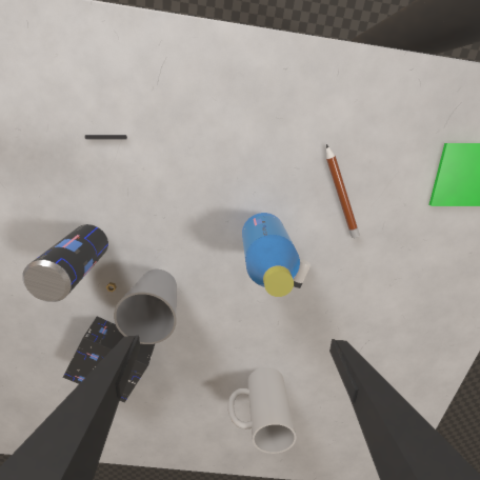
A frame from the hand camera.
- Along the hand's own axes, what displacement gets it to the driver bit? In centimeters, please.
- 16.1 cm to the left; 6.8 cm up; 32.4 cm forward.
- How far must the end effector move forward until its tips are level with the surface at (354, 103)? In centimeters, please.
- 33.2 cm.
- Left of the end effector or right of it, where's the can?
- Left.
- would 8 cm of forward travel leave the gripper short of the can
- Yes.
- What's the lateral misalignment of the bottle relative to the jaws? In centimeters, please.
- 4.2 cm to the right.
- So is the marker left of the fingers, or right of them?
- Right.
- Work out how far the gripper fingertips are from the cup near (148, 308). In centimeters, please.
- 37.5 cm.
